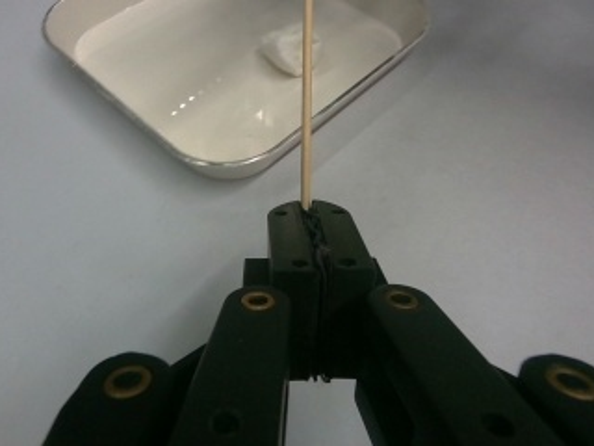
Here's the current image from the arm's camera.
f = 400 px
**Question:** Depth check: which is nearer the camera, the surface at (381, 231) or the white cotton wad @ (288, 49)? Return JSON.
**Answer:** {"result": "surface at (381, 231)"}

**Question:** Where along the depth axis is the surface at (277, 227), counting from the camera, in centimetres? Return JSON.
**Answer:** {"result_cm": 9.5}

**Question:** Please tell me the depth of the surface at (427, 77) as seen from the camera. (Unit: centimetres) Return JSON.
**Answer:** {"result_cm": 20.5}

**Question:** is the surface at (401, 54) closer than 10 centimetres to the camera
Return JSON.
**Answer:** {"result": false}

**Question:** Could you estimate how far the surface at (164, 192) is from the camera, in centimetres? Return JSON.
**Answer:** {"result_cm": 16.6}

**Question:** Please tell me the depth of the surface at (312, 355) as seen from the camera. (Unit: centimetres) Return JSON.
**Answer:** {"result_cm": 8.1}

